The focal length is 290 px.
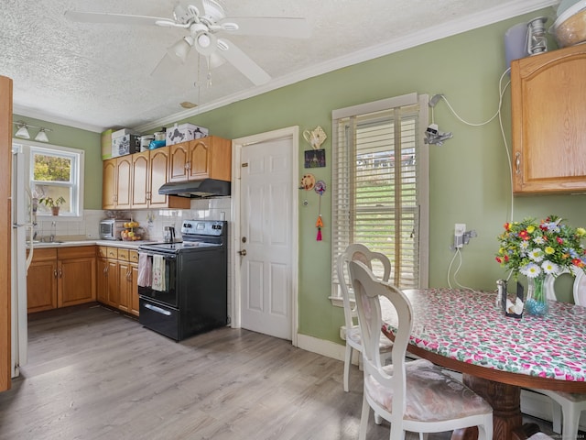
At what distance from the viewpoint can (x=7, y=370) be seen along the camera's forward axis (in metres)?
1.98

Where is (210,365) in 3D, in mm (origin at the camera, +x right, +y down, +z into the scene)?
(-709, 1241, 2518)

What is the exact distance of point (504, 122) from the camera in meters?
1.96

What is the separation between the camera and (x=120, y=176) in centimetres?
448

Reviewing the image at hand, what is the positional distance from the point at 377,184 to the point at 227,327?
2.35 meters

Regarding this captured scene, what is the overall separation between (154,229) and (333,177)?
3.11 metres

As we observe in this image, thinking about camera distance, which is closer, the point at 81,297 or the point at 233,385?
the point at 233,385

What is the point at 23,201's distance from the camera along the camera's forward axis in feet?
7.70

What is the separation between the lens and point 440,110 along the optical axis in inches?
85.9

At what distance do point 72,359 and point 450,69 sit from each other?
391cm

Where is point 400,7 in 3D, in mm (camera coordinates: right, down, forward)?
(725, -1428, 1983)

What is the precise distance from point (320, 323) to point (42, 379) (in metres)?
2.26

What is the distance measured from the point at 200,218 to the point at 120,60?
187 cm

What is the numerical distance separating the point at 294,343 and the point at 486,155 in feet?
7.56

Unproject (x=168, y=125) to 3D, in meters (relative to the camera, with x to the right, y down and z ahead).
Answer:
(-1.81, -1.38, 4.29)

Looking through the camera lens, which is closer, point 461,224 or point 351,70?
point 461,224

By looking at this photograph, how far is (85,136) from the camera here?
459cm

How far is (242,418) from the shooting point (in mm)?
1852

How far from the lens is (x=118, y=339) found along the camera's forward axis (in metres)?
3.05

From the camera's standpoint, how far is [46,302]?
3812 millimetres

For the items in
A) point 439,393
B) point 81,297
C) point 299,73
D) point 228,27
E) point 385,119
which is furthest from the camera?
point 81,297

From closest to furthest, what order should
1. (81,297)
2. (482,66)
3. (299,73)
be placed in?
(482,66) < (299,73) < (81,297)

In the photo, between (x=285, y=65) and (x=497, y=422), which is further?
(x=285, y=65)
